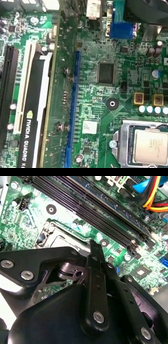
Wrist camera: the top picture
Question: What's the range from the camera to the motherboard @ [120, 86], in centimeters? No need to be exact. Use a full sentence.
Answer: From the viewpoint of this photo, the motherboard @ [120, 86] is 19 centimeters away.

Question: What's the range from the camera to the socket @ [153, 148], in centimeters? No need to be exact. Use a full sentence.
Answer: From the viewpoint of this photo, the socket @ [153, 148] is 17 centimeters away.

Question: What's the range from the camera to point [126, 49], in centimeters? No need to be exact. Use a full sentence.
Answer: From the viewpoint of this photo, point [126, 49] is 20 centimeters away.

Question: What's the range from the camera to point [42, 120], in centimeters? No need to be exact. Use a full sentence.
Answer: From the viewpoint of this photo, point [42, 120] is 12 centimeters away.

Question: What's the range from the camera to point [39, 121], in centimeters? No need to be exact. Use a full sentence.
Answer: From the viewpoint of this photo, point [39, 121] is 12 centimeters away.

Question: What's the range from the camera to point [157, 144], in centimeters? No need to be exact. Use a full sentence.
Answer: From the viewpoint of this photo, point [157, 144] is 17 centimeters away.

